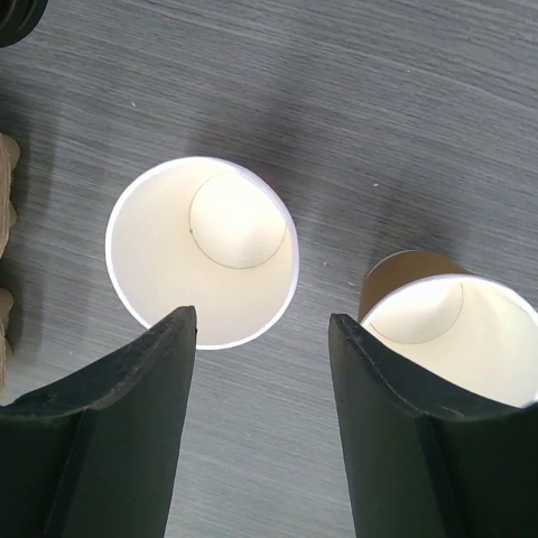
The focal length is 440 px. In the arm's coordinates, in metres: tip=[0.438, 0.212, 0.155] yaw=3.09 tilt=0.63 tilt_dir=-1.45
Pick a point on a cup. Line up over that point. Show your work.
Cup: at (201, 234)
Spot straight below the gripper: (281, 265)
Error right in the image ≈ -0.057 m
Error up in the image ≈ 0.004 m
Image right, in the arm's axes = (cos(yaw), sin(yaw)) = (cos(3.09), sin(3.09)) = (-0.999, 0.052)
Image up, in the arm's axes = (-sin(yaw), cos(yaw)) = (-0.052, -0.999)
Move = error right × image right + error up × image up = -0.057 × (-0.999, 0.052) + 0.004 × (-0.052, -0.999) = (0.057, -0.007) m
Goal = tip + move = (0.438, 0.212) + (0.057, -0.007) = (0.495, 0.205) m
Length of the move = √(0.057² + (-0.007)²) = 0.057 m
Lined up already (within 0.02 m)? 0.057 ≥ 0.02, so no
